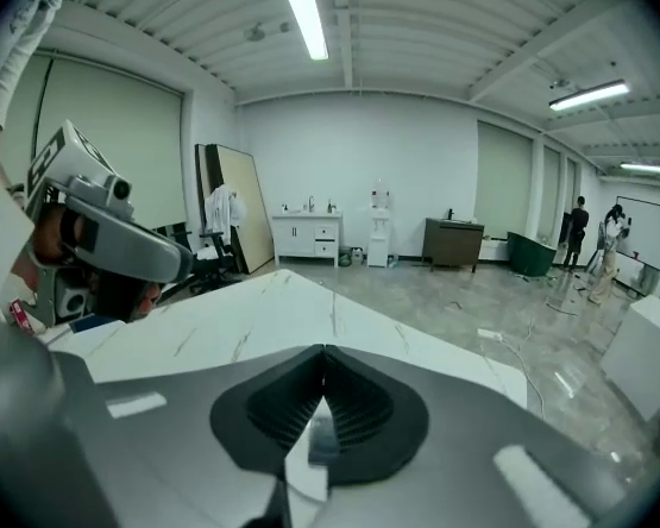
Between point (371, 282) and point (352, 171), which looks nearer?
point (371, 282)

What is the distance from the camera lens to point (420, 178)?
8.483 feet

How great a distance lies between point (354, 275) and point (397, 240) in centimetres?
108.8

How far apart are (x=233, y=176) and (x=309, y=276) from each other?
1.852 metres

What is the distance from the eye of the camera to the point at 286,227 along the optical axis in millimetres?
2757

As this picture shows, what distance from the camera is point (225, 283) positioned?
199.5 cm

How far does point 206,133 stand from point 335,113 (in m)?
2.043

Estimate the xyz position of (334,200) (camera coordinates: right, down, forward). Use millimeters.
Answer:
(79, -1058, 2878)

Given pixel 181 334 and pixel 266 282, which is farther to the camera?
pixel 266 282

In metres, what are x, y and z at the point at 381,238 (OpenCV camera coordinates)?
(0.778, -0.387, 2.657)

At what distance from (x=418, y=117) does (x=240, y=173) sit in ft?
9.852

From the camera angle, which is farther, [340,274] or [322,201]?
[322,201]

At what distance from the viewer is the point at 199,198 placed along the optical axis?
2.103 m

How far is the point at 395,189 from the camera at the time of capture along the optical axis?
2.700 meters

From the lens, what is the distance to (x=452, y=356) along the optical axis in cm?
27.3

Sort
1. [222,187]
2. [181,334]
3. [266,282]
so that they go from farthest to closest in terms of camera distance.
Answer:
1. [222,187]
2. [266,282]
3. [181,334]

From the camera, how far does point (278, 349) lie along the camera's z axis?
30.8cm

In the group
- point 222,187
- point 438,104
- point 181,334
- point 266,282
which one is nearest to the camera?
point 181,334

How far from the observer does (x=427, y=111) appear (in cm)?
217.5

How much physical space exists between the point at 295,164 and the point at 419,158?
2049mm

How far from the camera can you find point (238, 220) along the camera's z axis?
1887 mm

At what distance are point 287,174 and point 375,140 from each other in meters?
1.557

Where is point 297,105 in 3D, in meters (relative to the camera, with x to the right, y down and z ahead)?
(-0.542, -2.666, 2.387)
